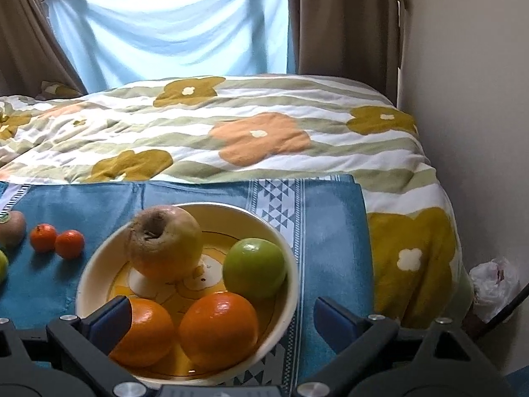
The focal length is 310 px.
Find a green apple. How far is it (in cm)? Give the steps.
Pixel: (254, 265)
Edges: (226, 257), (284, 280)
Size in the image = √((284 − 226)² + (280 − 257)²) = 62 px
Real size ≈ 5.3 cm
Distance = focal length × real size ÷ size in the image = 310 × 5.3 ÷ 62 = 26.5 cm
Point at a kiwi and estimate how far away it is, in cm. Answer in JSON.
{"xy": [10, 230], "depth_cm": 36.4}
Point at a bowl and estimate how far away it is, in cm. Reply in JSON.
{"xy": [107, 275], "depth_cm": 30.6}
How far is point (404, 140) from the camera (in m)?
0.718
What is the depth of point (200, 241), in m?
0.282
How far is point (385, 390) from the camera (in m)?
0.052
